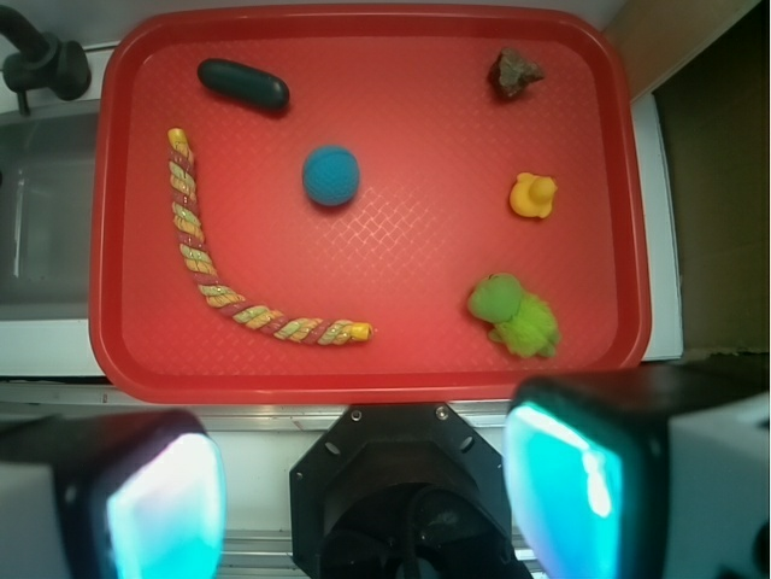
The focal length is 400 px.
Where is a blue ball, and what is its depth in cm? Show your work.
Location: (331, 175)
Endpoints: (302, 176), (359, 176)
Size in pixels = 359 − 302 = 57 px
Physical size ≈ 3.7 cm
Depth = focal length × physical size ÷ size in pixels = 400 × 3.7 ÷ 57 = 26.0 cm
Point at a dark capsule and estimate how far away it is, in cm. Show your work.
Location: (243, 86)
Endpoints: (238, 101), (249, 66)
Size in pixels = √((249 − 238)² + (101 − 66)²) = 37 px
Physical size ≈ 2.4 cm
Depth = focal length × physical size ÷ size in pixels = 400 × 2.4 ÷ 37 = 25.9 cm
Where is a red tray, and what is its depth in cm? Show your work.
Location: (362, 375)
Endpoints: (94, 204), (640, 204)
Size in pixels = 640 − 94 = 546 px
Physical size ≈ 37.8 cm
Depth = focal length × physical size ÷ size in pixels = 400 × 37.8 ÷ 546 = 27.7 cm
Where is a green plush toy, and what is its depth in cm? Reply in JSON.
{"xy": [515, 313], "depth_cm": 25.7}
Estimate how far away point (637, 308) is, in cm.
26.6
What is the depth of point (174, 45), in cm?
28.0
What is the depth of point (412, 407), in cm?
25.6
